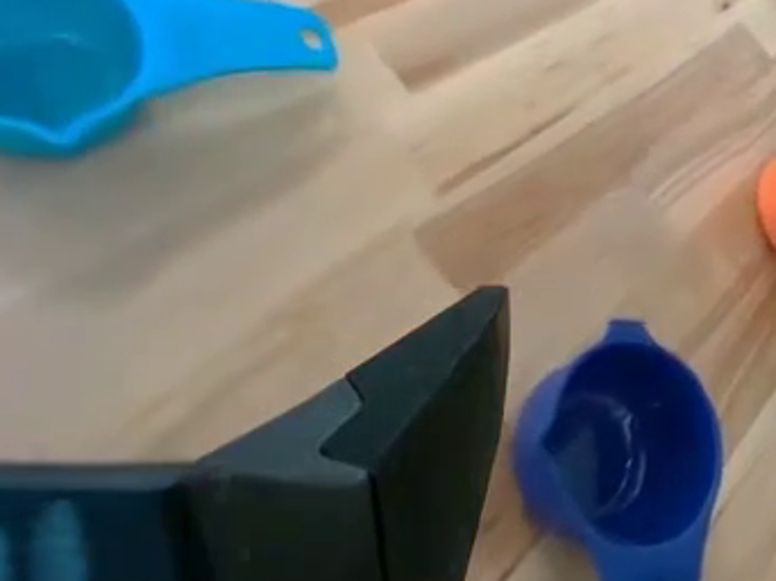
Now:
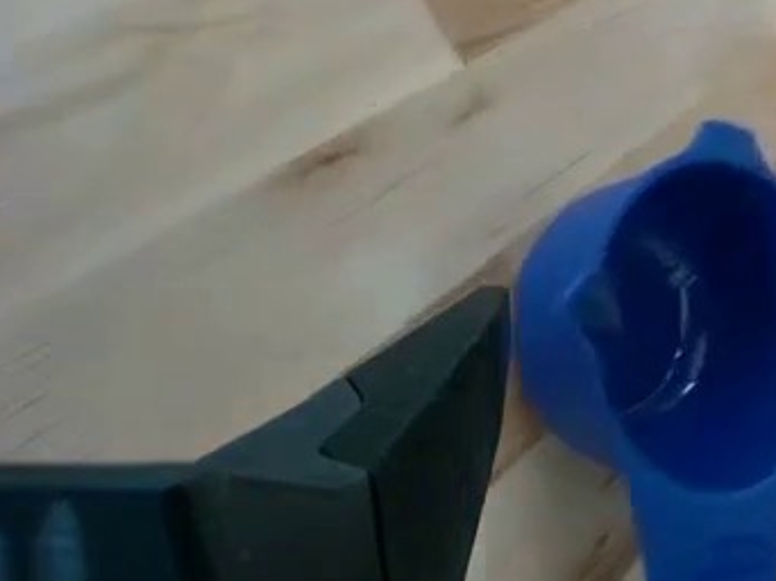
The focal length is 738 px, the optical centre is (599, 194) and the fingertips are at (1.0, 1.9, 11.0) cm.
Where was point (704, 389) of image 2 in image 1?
[645, 490]
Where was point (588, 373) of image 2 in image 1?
[558, 486]
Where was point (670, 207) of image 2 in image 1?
[599, 374]
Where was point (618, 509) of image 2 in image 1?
[592, 578]
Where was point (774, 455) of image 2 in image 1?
[687, 518]
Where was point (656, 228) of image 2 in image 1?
[600, 389]
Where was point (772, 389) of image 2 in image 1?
[687, 482]
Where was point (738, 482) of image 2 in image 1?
[662, 544]
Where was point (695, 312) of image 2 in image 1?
[634, 436]
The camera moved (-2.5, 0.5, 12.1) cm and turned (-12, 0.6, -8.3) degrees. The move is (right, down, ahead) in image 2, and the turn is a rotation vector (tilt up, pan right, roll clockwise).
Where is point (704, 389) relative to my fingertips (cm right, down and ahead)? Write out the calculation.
In image 1: (645, 490)
Lens distortion: small
Without the rotation = (645, 490) rotated by (12, -0.6, 8.3) degrees = (605, 325)
Shift in x = 605 - 704 = -99 px
Pixels from centre = 605 - 599 = 6 px
Depth = (focal length * move right - pixels from centre * move ahead) / shift = (738 * (-2.5) - 6 * 12.1) / (-99) = (-1845 - 72.6) / (-99) = -1917.6 / (-99) = 19.4 cm
Right of the camera = (x - centre x) * depth / focal length = (704 - 599) * 19.4 / 738 = 2.8 cm
Down from the camera = (y - centre y) * depth / focal length = (389 - 194) * 19.4 / 738 = 5.1 cm
From the fingertips = (right, down, depth) - fingertips = (2.8, 5.1, 19.4) - (1.0, 1.9, 11.0) = (1.8, 3.2, 8.4) cm
If I closed now, would that point be between the fingertips? no
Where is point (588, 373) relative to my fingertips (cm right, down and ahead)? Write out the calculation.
In image 1: (558, 486)
Lens distortion: small
Without the rotation = (558, 486) rotated by (12, -0.6, 8.3) degrees = (524, 310)
Shift in x = 524 - 588 = -64 px
Pixels from centre = 524 - 599 = -75 px
Depth = (focal length * move right - pixels from centre * move ahead) / shift = (738 * (-2.5) - (-75) * 12.1) / (-64) = (-1845 - (-907.5)) / (-64) = -937.5 / (-64) = 14.6 cm
Right of the camera = (x - centre x) * depth / focal length = (588 - 599) * 14.6 / 738 = -0.2 cm
Down from the camera = (y - centre y) * depth / focal length = (373 - 194) * 14.6 / 738 = 3.5 cm
From the fingertips = (right, down, depth) - fingertips = (-0.2, 3.5, 14.6) - (1.0, 1.9, 11.0) = (-1.2, 1.6, 3.6) cm
If I closed now, would that point be between the fingertips? no
